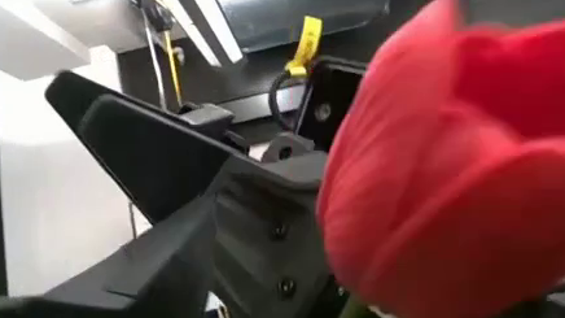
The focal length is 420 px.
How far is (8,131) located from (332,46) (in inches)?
90.43

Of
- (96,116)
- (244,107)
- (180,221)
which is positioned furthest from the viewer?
(244,107)

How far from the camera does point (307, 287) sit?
125mm

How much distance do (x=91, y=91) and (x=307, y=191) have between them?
7.9 cm

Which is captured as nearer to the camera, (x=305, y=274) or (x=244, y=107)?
(x=305, y=274)

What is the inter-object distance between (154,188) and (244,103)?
3.050 metres

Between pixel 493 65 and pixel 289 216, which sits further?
pixel 289 216

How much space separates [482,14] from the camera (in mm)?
3125

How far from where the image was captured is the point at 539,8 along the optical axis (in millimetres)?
3197

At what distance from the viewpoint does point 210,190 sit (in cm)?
12.3

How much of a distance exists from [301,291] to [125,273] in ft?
0.227

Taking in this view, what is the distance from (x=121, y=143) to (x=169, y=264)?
5.3cm

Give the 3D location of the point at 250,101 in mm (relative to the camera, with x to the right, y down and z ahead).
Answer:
(-237, -428, 3133)

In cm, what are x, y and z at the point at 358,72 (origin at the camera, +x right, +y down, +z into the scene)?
(3.4, -3.9, 18.7)

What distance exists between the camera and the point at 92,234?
111.89 inches

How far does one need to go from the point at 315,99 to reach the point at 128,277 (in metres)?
0.144

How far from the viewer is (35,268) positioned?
2.716 metres

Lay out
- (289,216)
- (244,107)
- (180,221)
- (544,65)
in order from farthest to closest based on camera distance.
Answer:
(244,107)
(289,216)
(180,221)
(544,65)

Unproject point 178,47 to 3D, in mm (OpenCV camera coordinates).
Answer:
(-763, -817, 3039)

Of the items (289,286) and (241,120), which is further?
(241,120)

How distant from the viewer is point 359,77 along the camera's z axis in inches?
7.33

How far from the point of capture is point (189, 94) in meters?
3.035

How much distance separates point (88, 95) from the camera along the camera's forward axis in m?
0.138
